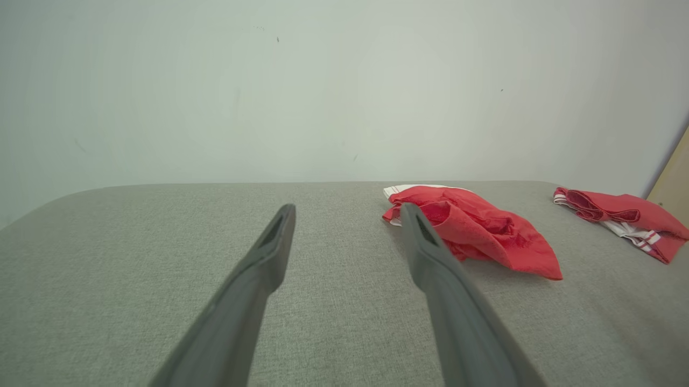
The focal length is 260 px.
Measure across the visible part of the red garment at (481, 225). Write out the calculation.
Physical size ≈ 6.2 cm
Endpoints: (465, 258), (492, 205)
Size in pixels = √((492 - 465)² + (258 - 205)²) = 59 px
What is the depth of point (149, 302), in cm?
20.8
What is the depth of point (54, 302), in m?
0.199
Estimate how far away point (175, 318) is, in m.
0.198
